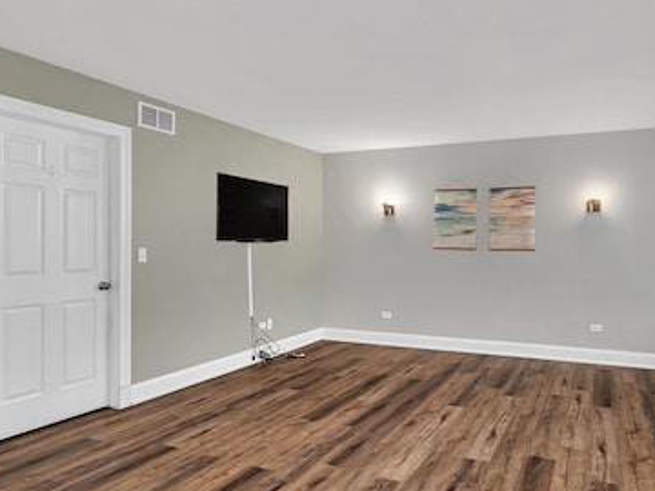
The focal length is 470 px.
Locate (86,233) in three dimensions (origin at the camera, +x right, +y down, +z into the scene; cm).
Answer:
(-177, -9, 402)

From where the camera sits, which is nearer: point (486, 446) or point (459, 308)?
point (486, 446)

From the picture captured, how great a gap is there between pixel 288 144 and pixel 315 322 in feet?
7.62

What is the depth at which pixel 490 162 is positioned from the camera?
17.3 ft

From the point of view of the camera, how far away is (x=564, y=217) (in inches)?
190

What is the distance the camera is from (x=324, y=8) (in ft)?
8.21

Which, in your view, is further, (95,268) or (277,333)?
(277,333)

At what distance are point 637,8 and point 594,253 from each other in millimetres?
3136

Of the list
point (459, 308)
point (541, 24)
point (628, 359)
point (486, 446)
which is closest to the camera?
point (541, 24)

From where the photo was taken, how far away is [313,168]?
634cm

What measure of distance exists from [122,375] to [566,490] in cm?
336

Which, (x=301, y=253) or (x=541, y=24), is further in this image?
(x=301, y=253)

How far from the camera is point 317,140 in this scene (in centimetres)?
574

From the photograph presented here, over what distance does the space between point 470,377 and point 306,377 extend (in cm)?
161

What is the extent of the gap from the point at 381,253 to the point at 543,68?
340 centimetres

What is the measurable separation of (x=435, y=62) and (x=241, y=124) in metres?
2.54

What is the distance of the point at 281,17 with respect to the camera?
8.72 feet

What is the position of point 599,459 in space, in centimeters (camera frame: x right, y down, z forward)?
(167, 132, 262)

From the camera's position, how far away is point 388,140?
219 inches

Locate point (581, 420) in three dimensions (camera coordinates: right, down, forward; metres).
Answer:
(1.90, 1.32, 3.21)

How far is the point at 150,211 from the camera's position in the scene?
4.33 metres

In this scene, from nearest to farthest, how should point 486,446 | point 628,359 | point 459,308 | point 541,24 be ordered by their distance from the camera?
1. point 541,24
2. point 486,446
3. point 628,359
4. point 459,308

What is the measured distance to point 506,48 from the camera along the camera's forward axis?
9.09ft
